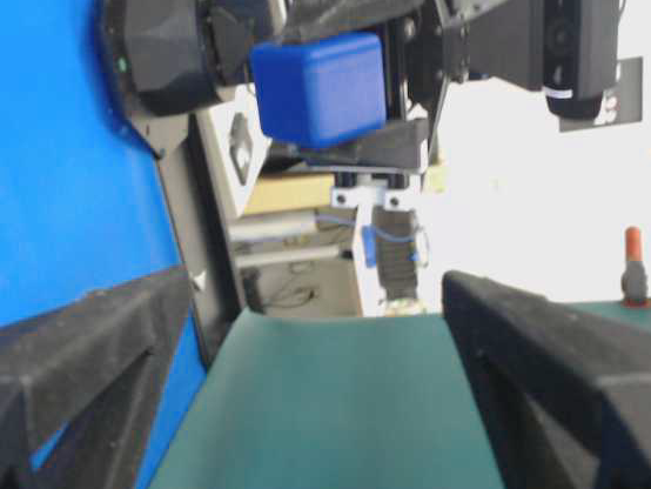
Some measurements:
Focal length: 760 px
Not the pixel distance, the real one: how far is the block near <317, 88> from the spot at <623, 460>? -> That's roughly 22.7 cm.
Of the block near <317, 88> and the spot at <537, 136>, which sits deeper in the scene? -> The spot at <537, 136>, I'd say.
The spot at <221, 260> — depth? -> Maybe 96.9 cm.
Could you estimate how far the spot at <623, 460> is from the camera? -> The spot at <623, 460> sits about 8.7 cm away.
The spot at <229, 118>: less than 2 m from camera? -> yes
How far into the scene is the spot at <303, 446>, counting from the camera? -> I'd estimate 75.8 cm.
